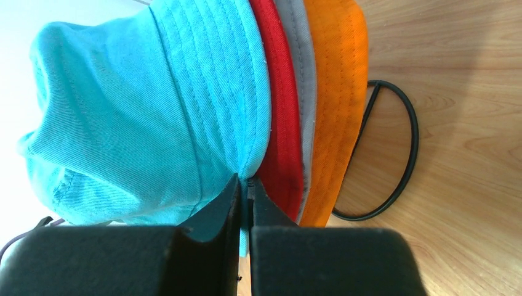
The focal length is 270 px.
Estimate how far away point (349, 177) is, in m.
0.274
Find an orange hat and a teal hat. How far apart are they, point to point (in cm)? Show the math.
Orange hat: pixel (336, 18), depth ≈ 13.4 cm
Teal hat: pixel (152, 87), depth ≈ 13.8 cm
Gap across the image ≈ 10.1 cm
Depth gap = 13.8 − 13.4 = 0.4 cm
Total distance = √(gap across the image² + depth gap²) = √(10.1² + 0.4²) = 10.1 cm
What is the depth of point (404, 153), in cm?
21.9
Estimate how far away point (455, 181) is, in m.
0.178
